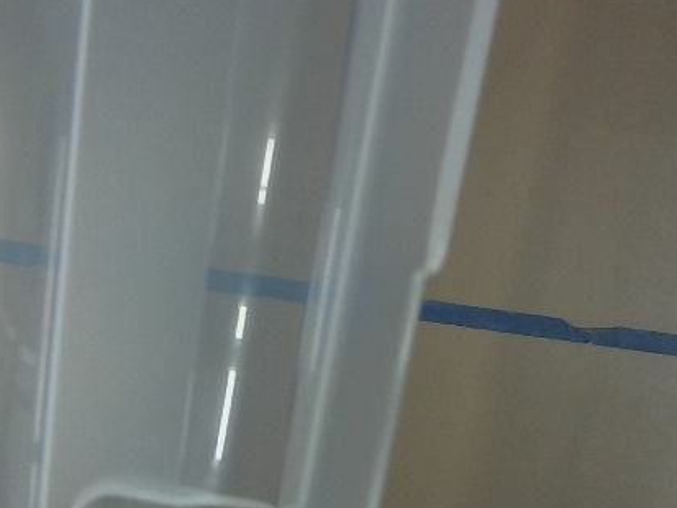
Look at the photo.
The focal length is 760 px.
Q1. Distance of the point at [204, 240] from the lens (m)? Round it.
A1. The depth is 0.32 m.

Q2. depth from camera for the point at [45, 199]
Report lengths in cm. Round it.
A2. 31 cm.

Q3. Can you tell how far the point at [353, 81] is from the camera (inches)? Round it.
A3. It's 12 in away.

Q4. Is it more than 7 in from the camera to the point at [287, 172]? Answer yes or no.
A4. Yes

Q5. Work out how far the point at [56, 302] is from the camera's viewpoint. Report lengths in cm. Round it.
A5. I'd estimate 33 cm.

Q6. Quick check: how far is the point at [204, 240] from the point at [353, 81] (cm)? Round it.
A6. Best guess: 9 cm.

